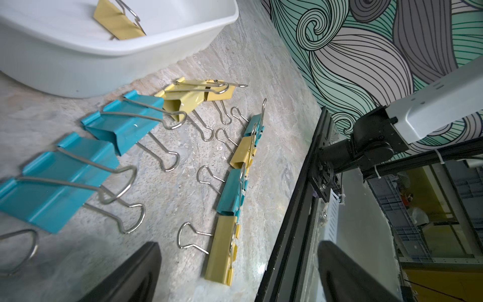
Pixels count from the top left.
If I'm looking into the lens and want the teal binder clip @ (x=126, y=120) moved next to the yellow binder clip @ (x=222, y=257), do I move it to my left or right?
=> left
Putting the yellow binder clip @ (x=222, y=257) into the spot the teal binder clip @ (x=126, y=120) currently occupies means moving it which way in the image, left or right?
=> left
